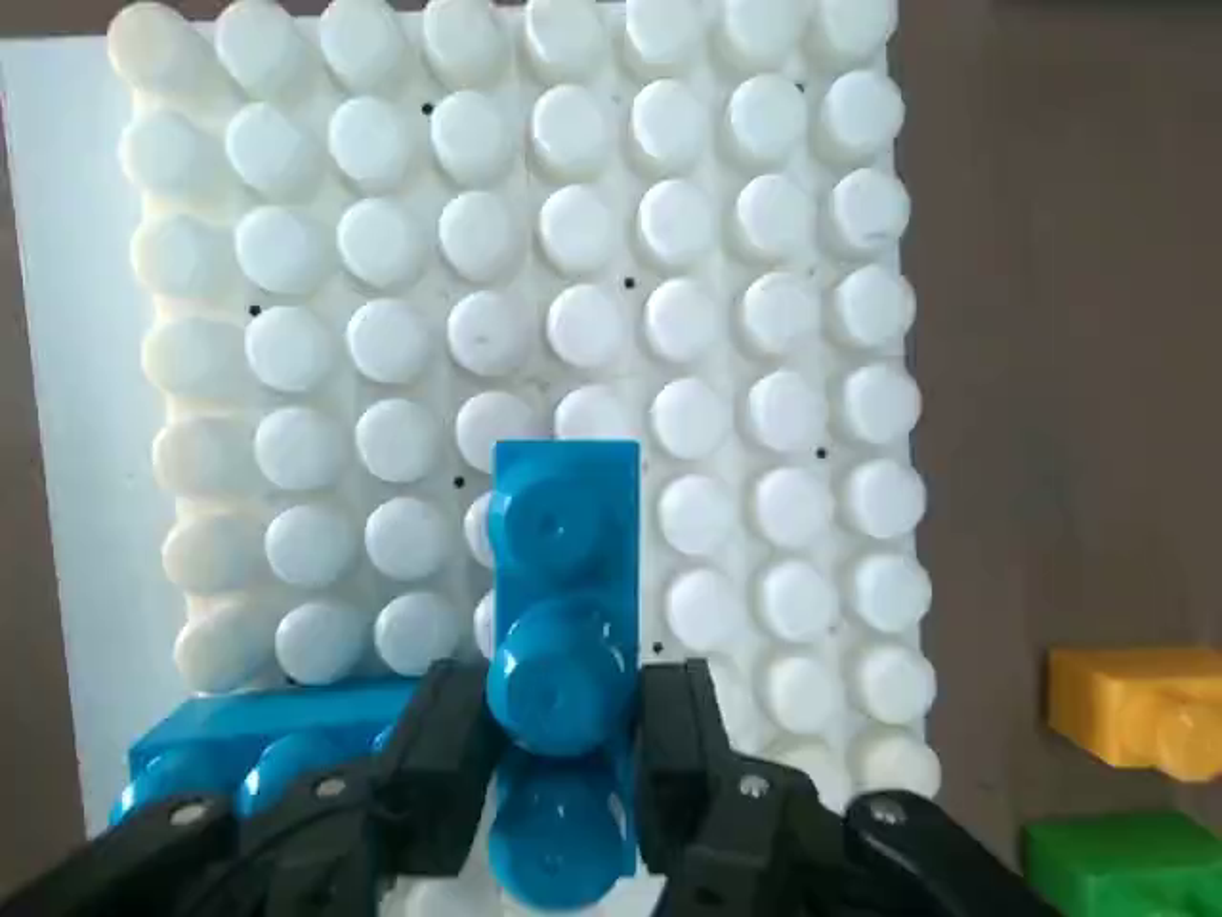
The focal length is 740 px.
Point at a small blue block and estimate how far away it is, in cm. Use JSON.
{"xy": [562, 648], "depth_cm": 12.0}
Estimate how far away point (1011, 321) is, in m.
0.28
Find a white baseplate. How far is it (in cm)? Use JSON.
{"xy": [575, 247], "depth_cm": 23.5}
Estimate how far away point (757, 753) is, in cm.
25.2
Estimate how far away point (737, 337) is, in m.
0.24
